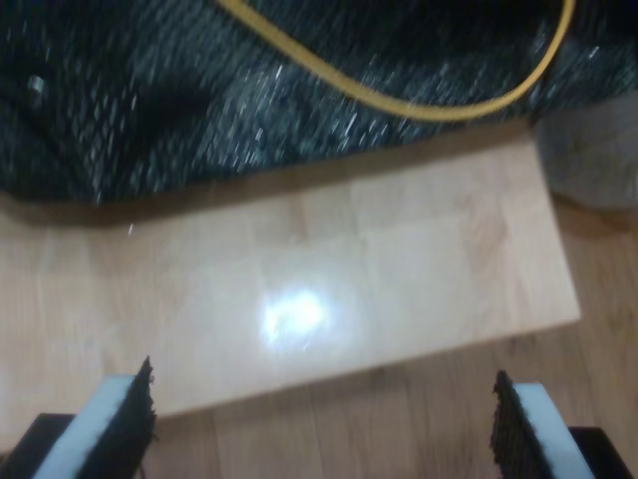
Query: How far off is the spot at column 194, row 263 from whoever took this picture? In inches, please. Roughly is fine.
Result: around 19 inches
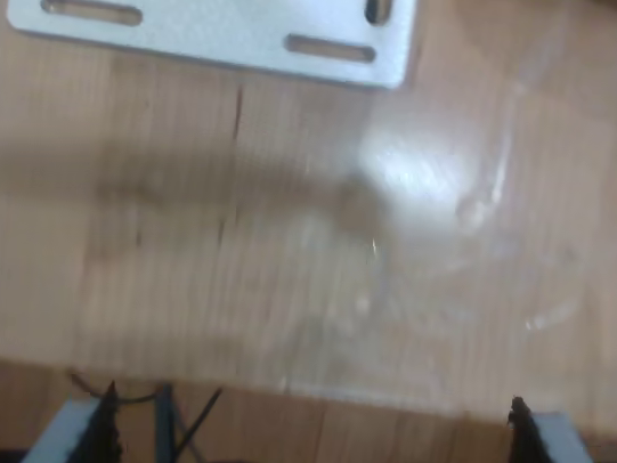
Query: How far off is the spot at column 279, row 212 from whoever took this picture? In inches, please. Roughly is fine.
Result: around 10 inches
